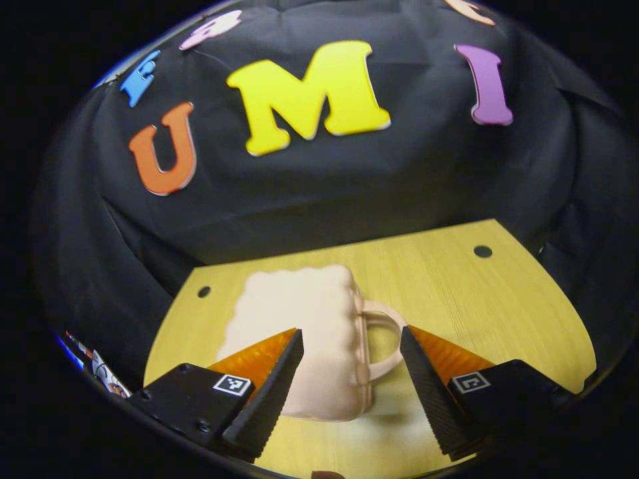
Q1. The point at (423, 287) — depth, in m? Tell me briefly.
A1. The depth is 0.389 m.

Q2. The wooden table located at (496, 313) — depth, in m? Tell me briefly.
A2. The depth is 0.270 m.

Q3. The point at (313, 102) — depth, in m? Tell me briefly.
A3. The depth is 0.359 m.

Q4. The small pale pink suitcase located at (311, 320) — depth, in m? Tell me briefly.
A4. The depth is 0.238 m.

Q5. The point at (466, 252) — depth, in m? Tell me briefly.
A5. The depth is 0.420 m.

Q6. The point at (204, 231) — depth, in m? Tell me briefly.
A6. The depth is 0.590 m.

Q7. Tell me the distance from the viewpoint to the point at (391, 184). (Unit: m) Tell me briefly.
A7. Maybe 0.458 m.

